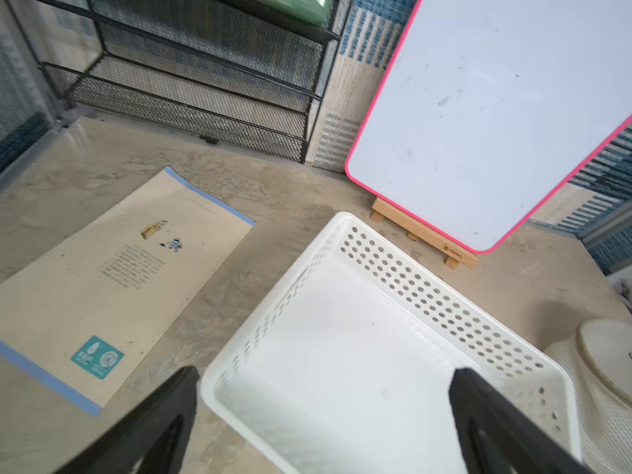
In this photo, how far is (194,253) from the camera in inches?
13.87

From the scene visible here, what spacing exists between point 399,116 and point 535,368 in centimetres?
34.6

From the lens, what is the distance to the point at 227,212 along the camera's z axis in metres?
0.40

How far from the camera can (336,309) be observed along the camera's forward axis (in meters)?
0.36

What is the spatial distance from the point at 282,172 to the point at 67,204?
29.5 cm

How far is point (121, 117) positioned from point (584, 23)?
1.997 ft

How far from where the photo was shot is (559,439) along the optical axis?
27.5 cm

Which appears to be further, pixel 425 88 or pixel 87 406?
pixel 425 88

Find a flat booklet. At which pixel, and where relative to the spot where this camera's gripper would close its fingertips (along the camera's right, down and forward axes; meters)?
(105, 279), offset (-0.239, -0.004, 0.213)

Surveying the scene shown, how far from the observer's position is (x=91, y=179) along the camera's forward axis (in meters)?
0.38

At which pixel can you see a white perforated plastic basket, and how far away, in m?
(413,279), 0.340 m

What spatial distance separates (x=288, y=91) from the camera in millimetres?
412

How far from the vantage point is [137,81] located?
39.5 centimetres

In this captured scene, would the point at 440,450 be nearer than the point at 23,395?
No

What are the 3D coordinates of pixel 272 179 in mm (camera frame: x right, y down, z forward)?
(-75, -95, 468)

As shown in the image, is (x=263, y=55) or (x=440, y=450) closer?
(x=440, y=450)

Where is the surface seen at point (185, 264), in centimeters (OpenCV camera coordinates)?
(-16.3, 3.2, 34.1)

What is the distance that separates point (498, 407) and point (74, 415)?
32.7cm

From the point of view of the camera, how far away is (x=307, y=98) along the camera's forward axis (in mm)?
423
